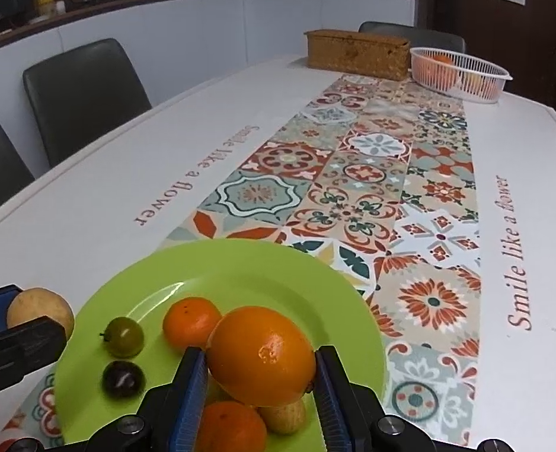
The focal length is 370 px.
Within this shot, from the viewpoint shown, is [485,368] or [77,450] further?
[485,368]

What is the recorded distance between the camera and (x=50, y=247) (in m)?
0.339

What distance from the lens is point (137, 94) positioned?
1.050 metres

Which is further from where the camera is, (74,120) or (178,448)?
(74,120)

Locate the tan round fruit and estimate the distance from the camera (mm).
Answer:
(41, 307), 119 mm

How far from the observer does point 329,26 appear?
1652 mm

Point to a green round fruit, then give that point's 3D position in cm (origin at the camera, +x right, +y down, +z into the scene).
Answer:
(124, 337), at (-10.1, 7.2, 21.8)

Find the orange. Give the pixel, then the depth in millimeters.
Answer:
(261, 355), 102 millimeters

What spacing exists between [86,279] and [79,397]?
135mm

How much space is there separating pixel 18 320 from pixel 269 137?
44.8 centimetres

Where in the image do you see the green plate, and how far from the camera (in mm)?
(136, 300), 260 mm

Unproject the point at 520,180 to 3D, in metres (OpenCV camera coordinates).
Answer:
(0.342, -0.071, 0.433)

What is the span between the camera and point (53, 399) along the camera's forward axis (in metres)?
0.200

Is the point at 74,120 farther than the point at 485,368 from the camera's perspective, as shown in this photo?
Yes

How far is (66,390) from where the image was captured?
0.621 feet

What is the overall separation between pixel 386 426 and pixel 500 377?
20.1 centimetres

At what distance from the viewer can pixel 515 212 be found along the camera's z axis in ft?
1.218

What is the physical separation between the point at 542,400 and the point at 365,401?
8.38 inches

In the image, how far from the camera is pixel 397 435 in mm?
68

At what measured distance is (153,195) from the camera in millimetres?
408

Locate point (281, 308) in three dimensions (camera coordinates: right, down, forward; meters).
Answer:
(0.003, 0.060, 0.261)
